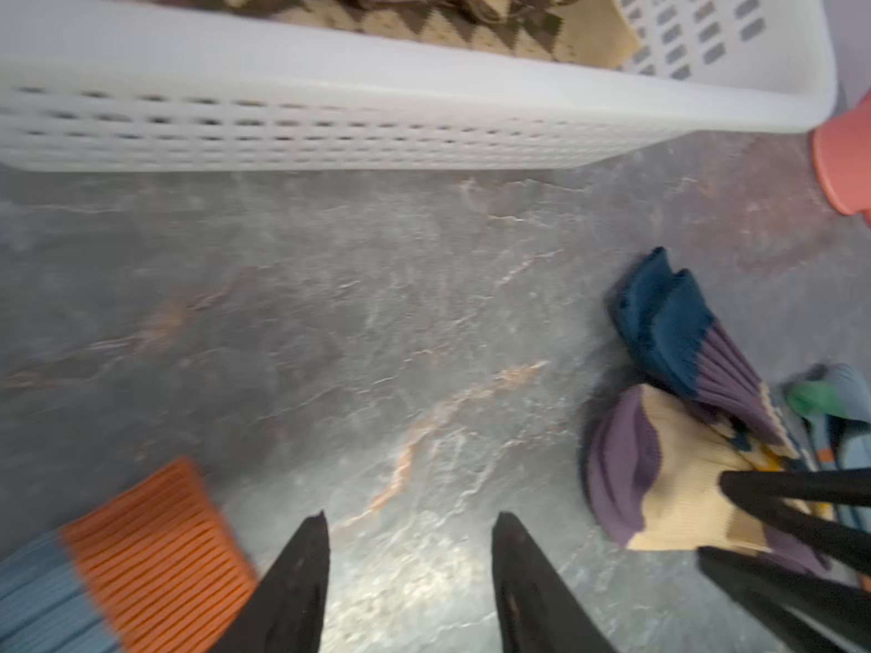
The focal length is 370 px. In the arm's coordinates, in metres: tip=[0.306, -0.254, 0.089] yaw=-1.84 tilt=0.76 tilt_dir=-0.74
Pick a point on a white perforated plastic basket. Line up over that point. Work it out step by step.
White perforated plastic basket: at (371, 93)
Spot straight below the gripper: (337, 483)
Gap right in the image ~ -0.021 m (measured parallel to the ground, though from here the point appears right of the landing spot)
Gap up in the image ~ 0.087 m
Image right, in the arm's axes = (cos(yaw), sin(yaw)) = (cos(-1.84), sin(-1.84)) = (-0.266, -0.964)
Image up, in the arm's axes = (-sin(yaw), cos(yaw)) = (0.964, -0.266)
Move = gap right * image right + gap up * image up = -0.021 * (-0.266, -0.964) + 0.087 * (0.964, -0.266) = (0.089, -0.003) m
Goal = tip + move = (0.306, -0.254) + (0.089, -0.003) = (0.395, -0.257) m
Length of the move = sqrt(0.089**2 + (-0.003)**2) = 0.089 m
Lined up to begin with (within 0.02 m)? 0.089 >= 0.02, so no
